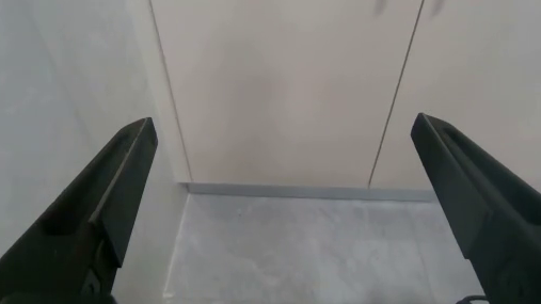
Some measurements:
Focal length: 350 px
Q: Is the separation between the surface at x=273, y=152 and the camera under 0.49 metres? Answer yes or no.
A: no
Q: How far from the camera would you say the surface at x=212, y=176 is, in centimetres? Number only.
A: 75
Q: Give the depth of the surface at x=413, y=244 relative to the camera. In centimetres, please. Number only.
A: 79
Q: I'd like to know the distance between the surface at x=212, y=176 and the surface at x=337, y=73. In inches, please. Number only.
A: 14
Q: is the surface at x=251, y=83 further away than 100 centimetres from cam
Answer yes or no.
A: no
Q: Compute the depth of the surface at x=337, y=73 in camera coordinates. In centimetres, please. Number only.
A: 58
